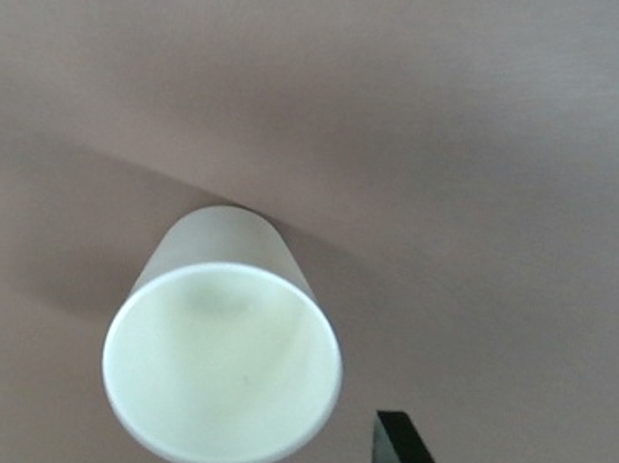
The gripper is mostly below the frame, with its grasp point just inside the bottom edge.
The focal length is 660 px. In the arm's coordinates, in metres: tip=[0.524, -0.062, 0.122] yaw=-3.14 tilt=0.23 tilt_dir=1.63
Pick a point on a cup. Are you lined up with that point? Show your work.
Cup: at (235, 406)
Where the gripper would land: (191, 249)
Gap right in the picture ≈ 0.016 m
Gap up in the picture ≈ -0.032 m
Picture right, in the arm's axes = (cos(yaw), sin(yaw)) = (cos(-3.14), sin(-3.14)) = (-1.000, -0.002)
Picture up, in the arm's axes = (-sin(yaw), cos(yaw)) = (0.002, -1.000)
Move = gap right · picture right + gap up · picture up = 0.016 · (-1.000, -0.002) + (-0.032) · (0.002, -1.000) = (-0.016, 0.032) m
New position = tip + move = (0.524, -0.062) + (-0.016, 0.032) = (0.508, -0.030) m
Distance to move = √((-0.016)² + 0.032²) = 0.036 m
Lined up (within 0.02 m)? 0.036 ≥ 0.02, so no
